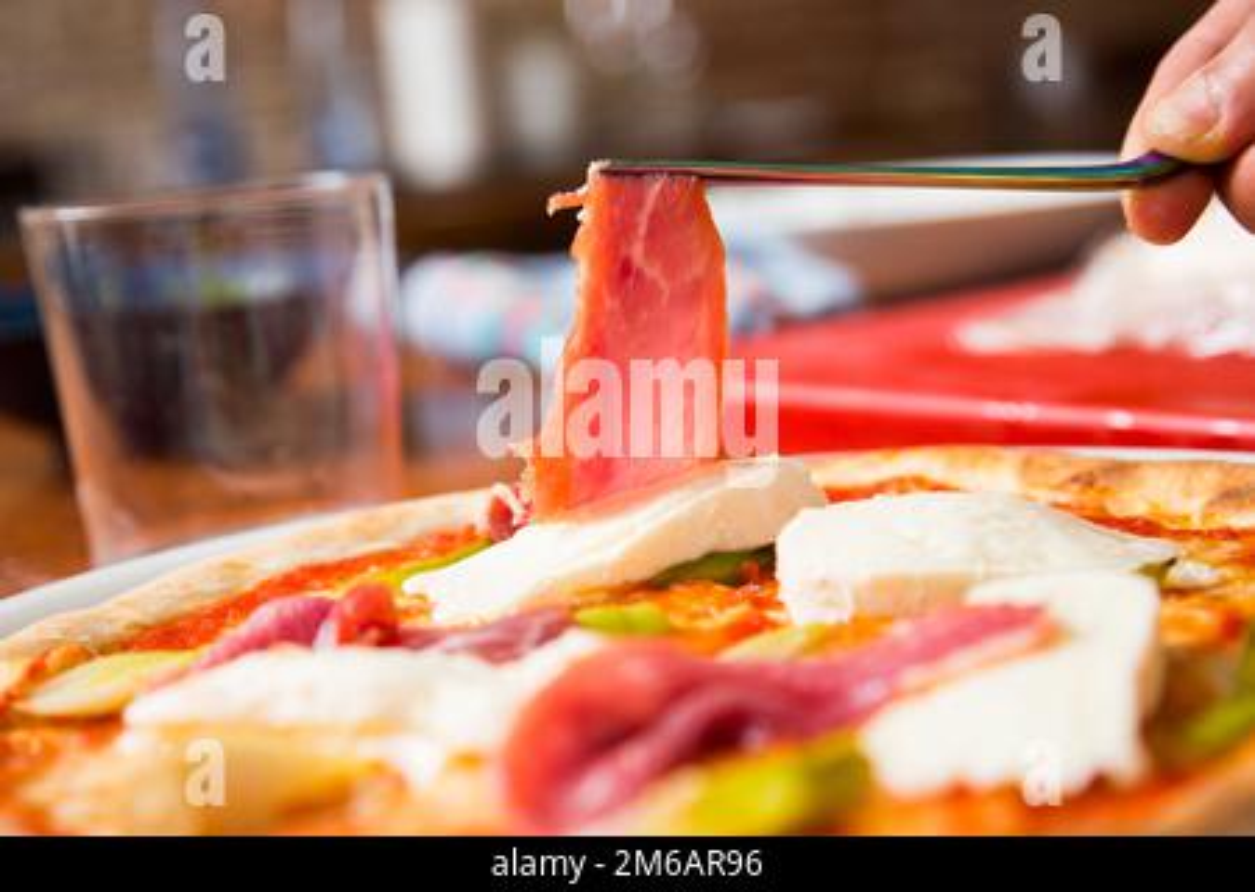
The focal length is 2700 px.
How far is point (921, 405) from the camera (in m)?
0.686
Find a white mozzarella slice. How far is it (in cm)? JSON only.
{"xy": [366, 692], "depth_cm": 43.6}
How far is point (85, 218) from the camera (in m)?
0.669
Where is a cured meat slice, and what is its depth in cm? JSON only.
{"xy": [720, 706], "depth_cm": 41.2}
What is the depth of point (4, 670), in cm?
49.9
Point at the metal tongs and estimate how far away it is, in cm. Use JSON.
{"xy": [916, 174], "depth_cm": 50.4}
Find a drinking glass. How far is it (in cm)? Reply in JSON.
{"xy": [221, 355], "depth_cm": 67.4}
